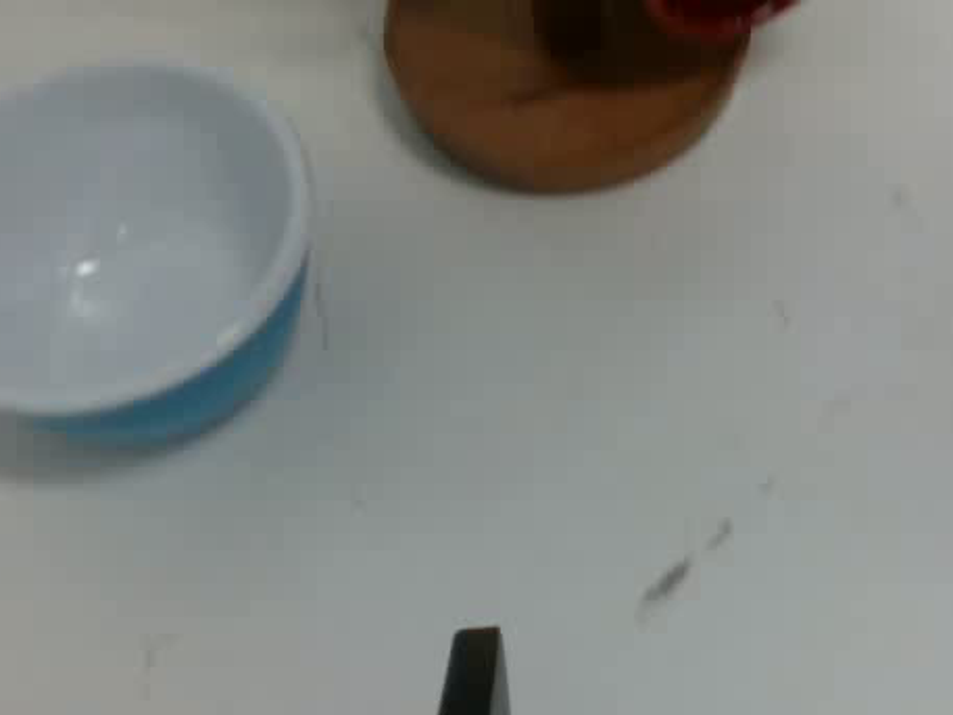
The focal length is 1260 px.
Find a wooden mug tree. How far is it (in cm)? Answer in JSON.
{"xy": [551, 94], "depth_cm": 50.1}
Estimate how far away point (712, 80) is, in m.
0.502
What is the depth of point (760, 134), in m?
0.513
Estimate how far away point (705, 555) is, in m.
0.437
